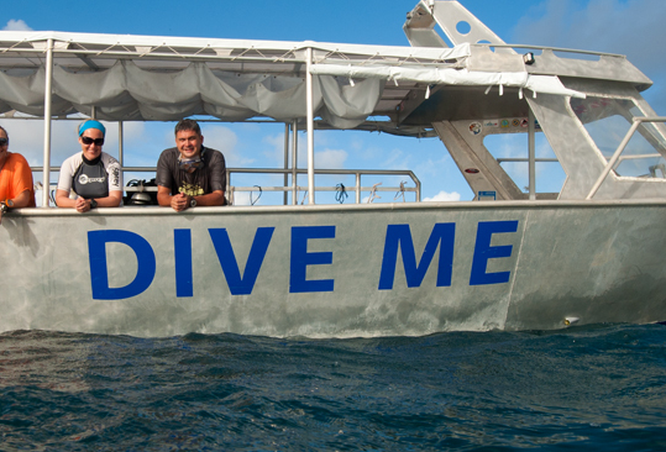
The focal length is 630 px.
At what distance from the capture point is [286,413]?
281cm

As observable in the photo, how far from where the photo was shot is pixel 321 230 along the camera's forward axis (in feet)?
17.5

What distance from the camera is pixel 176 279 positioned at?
5190mm

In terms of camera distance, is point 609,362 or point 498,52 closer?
point 609,362

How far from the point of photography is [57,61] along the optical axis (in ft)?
21.0

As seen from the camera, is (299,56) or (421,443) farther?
(299,56)

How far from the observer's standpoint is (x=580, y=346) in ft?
16.4

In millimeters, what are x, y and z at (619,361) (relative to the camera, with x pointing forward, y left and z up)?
(4553, -1897, -909)

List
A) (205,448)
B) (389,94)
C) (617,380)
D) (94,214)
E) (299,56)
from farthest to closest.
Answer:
(389,94) > (299,56) > (94,214) > (617,380) > (205,448)

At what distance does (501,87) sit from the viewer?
6.61m

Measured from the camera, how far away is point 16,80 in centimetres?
659

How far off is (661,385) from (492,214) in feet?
6.99

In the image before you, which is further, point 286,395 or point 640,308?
point 640,308

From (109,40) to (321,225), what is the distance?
2538mm

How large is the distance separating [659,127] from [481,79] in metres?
1.88

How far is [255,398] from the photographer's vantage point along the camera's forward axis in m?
3.02

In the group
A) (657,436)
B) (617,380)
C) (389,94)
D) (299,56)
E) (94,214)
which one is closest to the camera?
(657,436)

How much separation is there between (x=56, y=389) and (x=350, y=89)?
173 inches

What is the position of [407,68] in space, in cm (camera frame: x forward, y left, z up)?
(626, -68, 153)

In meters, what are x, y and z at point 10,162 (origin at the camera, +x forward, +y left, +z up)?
(5.17, 2.79, 0.55)

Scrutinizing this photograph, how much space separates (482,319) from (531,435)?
3.23 metres

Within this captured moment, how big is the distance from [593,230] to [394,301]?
1912mm

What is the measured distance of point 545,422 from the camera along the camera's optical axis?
2881mm
